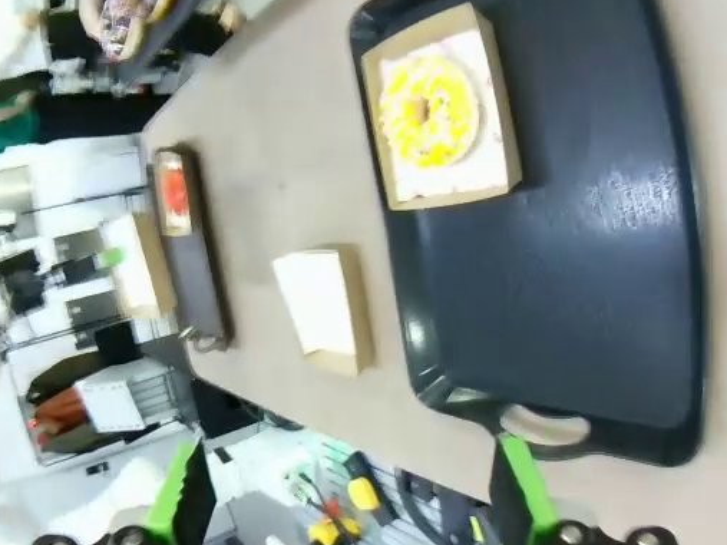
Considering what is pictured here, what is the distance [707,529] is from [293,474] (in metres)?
0.89

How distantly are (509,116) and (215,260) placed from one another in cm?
65.4

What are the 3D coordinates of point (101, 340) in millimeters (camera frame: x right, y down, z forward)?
(-1215, 303, 2189)

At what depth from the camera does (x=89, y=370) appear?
373.9cm

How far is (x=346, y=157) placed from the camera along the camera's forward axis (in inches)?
21.63

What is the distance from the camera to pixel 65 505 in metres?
3.55

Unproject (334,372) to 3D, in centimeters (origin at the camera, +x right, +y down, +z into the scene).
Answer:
(-3.7, 12.9, 66.4)

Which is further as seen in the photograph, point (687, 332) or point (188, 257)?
point (188, 257)

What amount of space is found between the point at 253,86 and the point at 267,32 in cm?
8.4

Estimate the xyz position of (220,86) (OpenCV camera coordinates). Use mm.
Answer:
(-218, -290, 751)

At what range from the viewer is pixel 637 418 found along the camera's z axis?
0.34 m

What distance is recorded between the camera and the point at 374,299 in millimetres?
566

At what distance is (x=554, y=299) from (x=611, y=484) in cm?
15.9

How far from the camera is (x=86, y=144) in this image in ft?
12.72

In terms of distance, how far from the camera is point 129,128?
8.780 ft

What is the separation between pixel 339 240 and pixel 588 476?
36.5cm

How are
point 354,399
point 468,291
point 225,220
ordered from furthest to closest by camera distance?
point 225,220 > point 354,399 > point 468,291

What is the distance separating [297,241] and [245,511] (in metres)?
4.05

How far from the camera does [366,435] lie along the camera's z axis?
63.4cm

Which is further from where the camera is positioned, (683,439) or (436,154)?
(436,154)

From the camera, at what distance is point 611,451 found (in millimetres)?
336

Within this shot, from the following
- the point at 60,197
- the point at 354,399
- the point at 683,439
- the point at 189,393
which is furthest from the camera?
the point at 60,197

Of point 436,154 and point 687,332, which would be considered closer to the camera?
point 687,332
